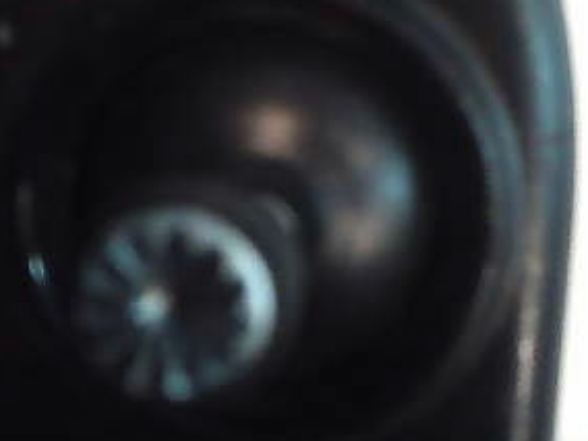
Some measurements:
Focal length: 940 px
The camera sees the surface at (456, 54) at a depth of 2 in.
